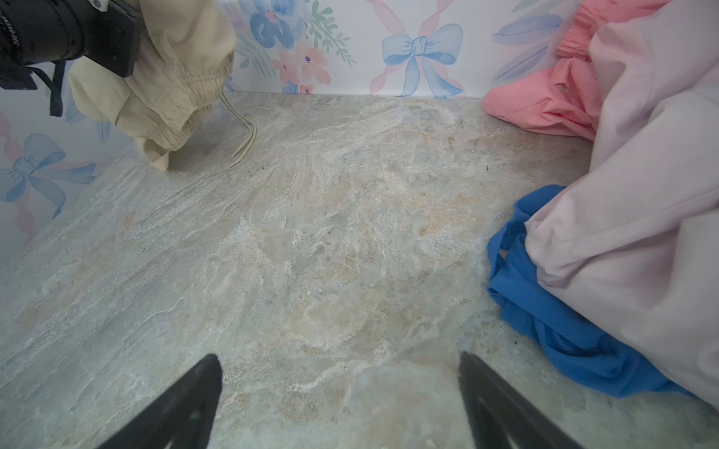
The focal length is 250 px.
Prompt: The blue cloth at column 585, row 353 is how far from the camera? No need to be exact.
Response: 23 centimetres

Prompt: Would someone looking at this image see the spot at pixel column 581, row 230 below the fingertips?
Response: No

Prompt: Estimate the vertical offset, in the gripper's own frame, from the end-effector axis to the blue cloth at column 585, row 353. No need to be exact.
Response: Down by 12 centimetres

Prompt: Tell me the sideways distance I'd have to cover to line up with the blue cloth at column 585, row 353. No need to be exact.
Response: Right by 23 centimetres

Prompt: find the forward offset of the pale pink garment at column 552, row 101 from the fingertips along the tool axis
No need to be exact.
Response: 31 centimetres

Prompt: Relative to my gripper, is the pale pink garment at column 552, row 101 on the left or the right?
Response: Right

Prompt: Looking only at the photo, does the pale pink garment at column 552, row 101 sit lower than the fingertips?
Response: No

